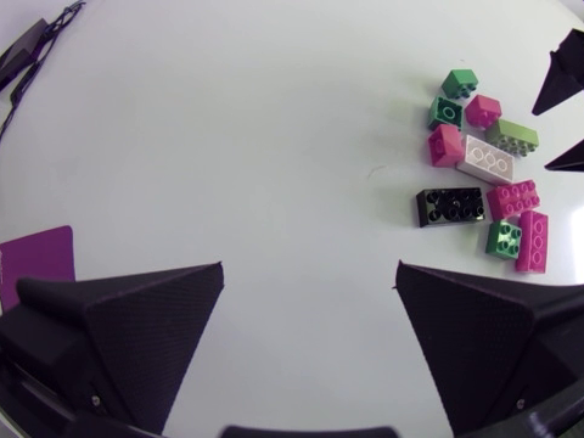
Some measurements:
Question: How far from the camera would you say the point at (99, 69) is? Answer in a sentence.
Answer: Judging by eye, the point at (99, 69) is 30.1 cm from the camera.

Question: How far away does the point at (245, 326) sit from the point where this was shot? Answer in a sentence.
Answer: Relative to the camera, the point at (245, 326) sits at a depth of 22.6 cm.

Question: Give me the range from the camera to the point at (301, 170). Answer in a sentence.
Answer: The camera's distance to the point at (301, 170) comes out to 24.8 cm.

Question: i need the depth for the point at (522, 153)
Answer in a sentence.
Answer: From the viewpoint of this photo, the point at (522, 153) is 22.9 cm away.

